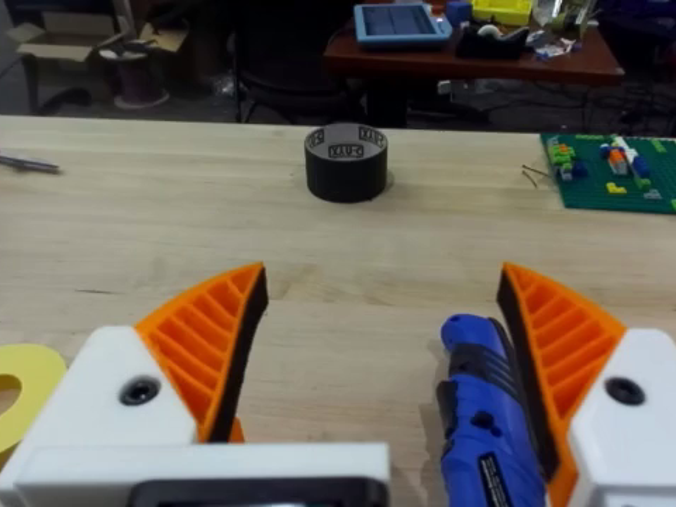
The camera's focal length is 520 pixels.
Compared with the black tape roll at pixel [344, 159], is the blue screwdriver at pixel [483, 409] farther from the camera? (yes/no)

No.

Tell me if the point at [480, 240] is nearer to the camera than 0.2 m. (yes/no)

No.

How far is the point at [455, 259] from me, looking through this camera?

The point at [455, 259] sits about 44 cm away.

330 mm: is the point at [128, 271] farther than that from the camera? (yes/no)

Yes.

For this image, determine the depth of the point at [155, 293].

41 cm.

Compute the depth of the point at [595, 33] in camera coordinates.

The depth is 125 cm.

